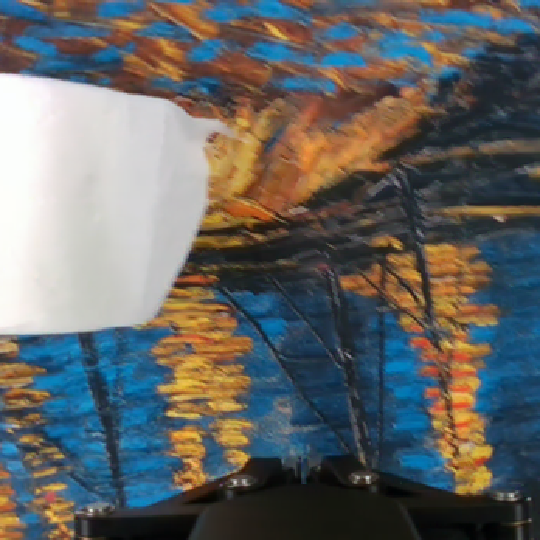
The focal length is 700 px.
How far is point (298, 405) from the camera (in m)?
0.397
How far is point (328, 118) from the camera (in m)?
0.377
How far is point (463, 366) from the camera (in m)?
0.388
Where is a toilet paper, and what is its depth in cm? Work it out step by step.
Location: (44, 171)
Edge pixels: (48, 79), (48, 332)
Apparent span = 332 − 79 = 253 px
True span ≈ 10.5 cm
Depth = focal length × true span / apparent span = 700 × 10.5 / 253 = 29.1 cm
